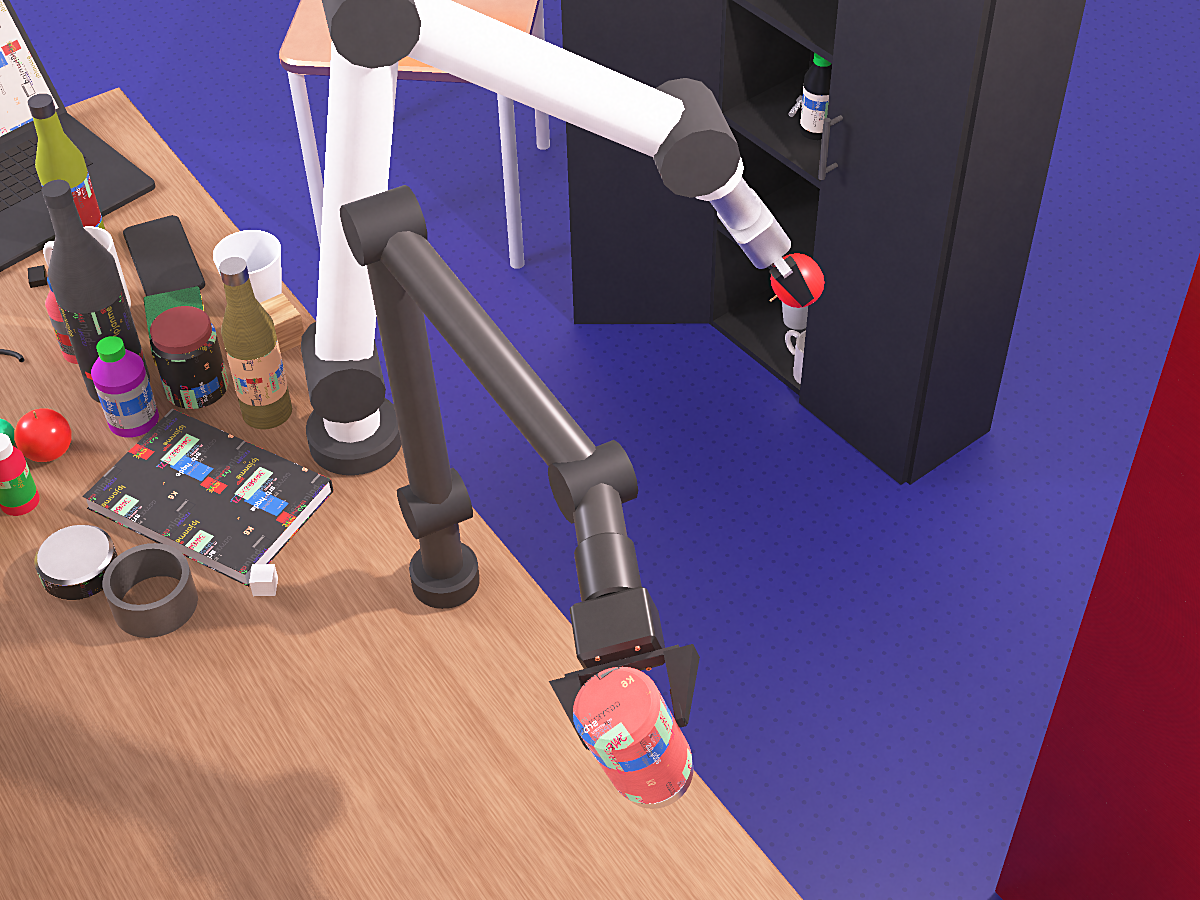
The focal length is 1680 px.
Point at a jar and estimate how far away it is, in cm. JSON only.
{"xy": [634, 737], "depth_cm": 126.8}
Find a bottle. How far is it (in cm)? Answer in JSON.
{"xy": [86, 285], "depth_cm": 189.3}
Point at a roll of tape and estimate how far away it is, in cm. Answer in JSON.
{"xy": [142, 569], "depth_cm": 183.5}
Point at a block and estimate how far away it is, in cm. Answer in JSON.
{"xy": [37, 276], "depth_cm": 217.4}
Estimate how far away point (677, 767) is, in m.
1.336
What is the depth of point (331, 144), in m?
1.654
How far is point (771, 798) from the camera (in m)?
2.483
